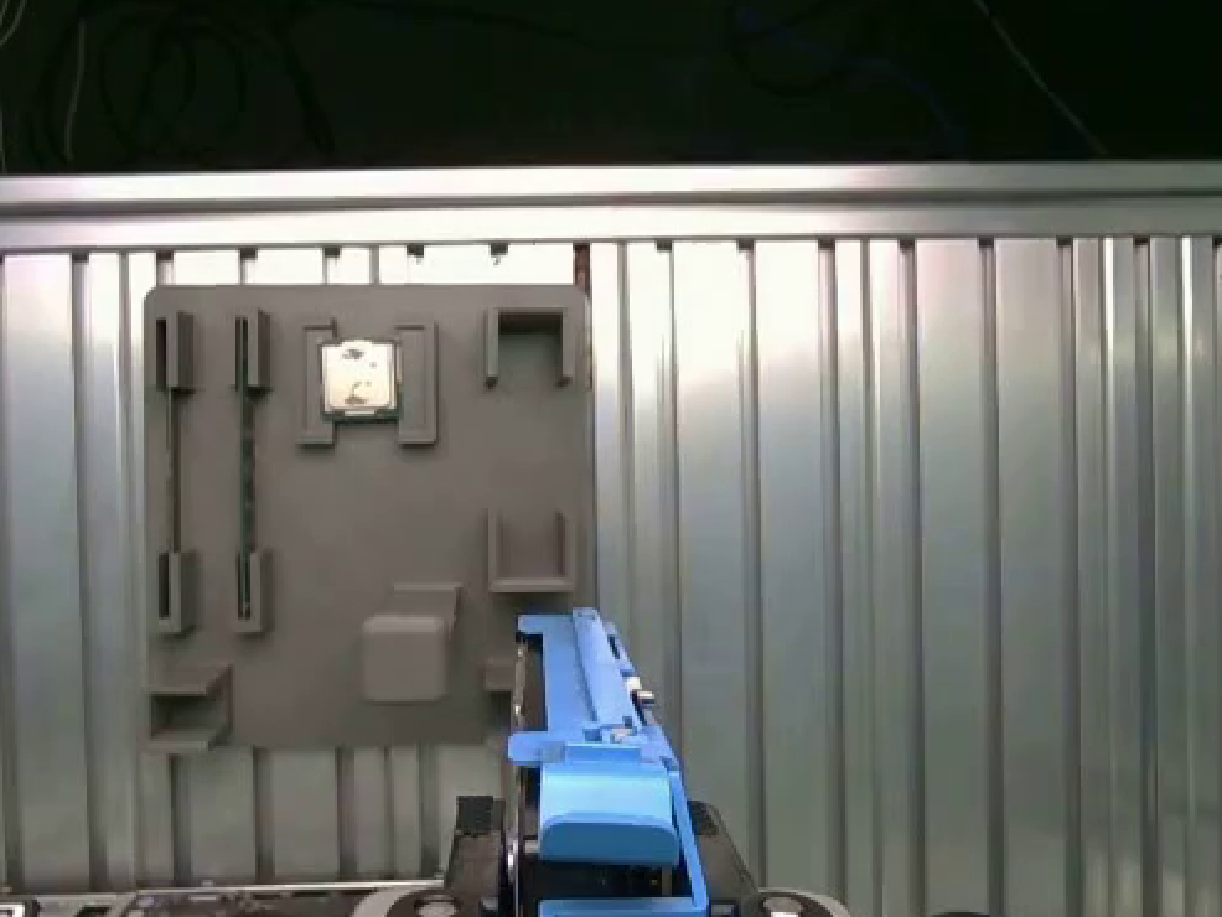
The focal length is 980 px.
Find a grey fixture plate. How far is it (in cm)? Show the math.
Position in the image: (373, 509)
Endpoints: (366, 286), (366, 747)
Span in the image = 747 - 286 = 461 px
Physical span: about 21.6 cm
Distance = focal length * physical span / span in the image = 980 * 21.6 / 461 = 45.9 cm
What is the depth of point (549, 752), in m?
0.14
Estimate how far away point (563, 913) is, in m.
0.11
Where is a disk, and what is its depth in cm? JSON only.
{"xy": [588, 779], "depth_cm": 12.7}
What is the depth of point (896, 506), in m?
0.47
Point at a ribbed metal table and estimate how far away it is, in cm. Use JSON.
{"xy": [980, 551], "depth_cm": 47.5}
